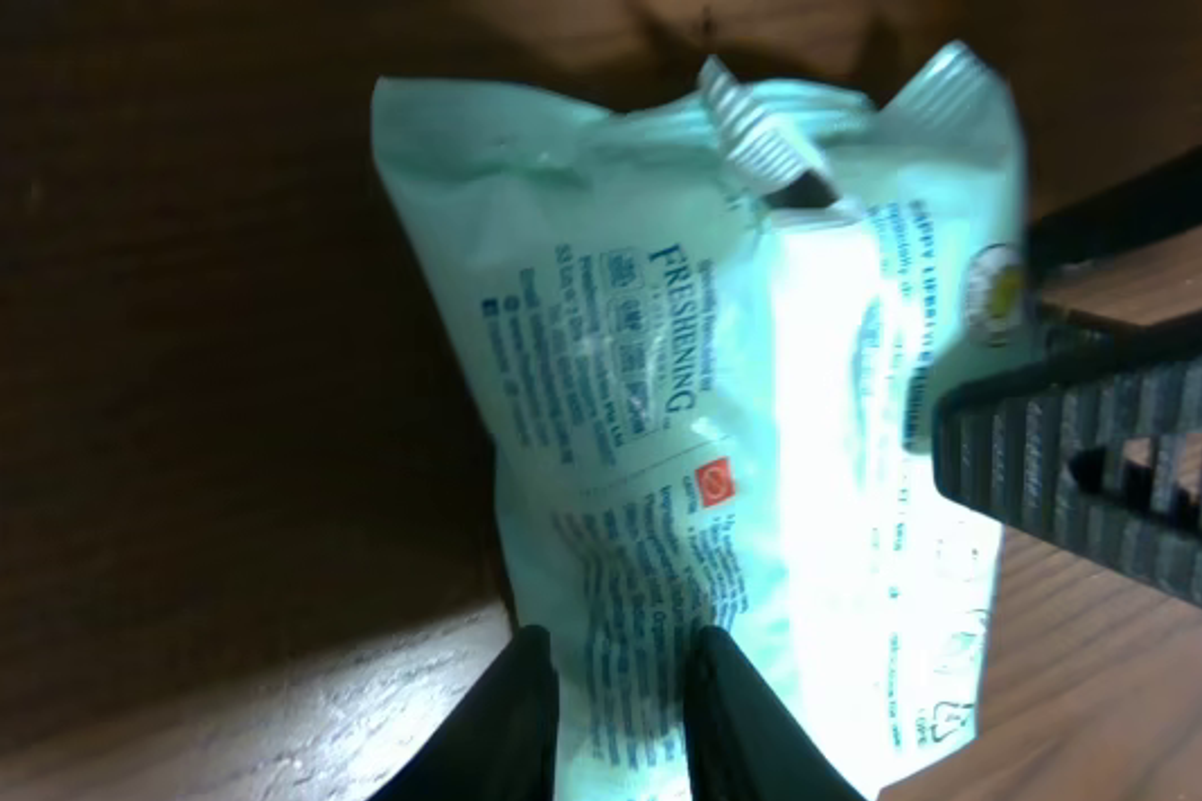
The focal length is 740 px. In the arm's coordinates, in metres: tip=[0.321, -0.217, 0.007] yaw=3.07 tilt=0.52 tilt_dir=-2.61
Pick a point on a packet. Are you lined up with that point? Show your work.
Packet: pixel (716, 339)
Going straight down, the gripper lands at: (607, 666)
Offset right in the picture: about 0.008 m
Offset up in the picture: about 0.043 m
Picture right, in the arm's axes = (cos(yaw), sin(yaw)) = (cos(3.07), sin(3.07)) = (-0.997, 0.072)
Picture up, in the arm's axes = (-sin(yaw), cos(yaw)) = (-0.072, -0.997)
Move = offset right * picture right + offset up * picture up = 0.008 * (-0.997, 0.072) + 0.043 * (-0.072, -0.997) = (-0.011, -0.042) m
Target = tip + move = (0.321, -0.217) + (-0.011, -0.042) = (0.310, -0.259) m
Length of the move = sqrt((-0.011)^2 + (-0.042)^2) = 0.043 m
Lined up (within 0.02 m)? 0.043 >= 0.02, so no
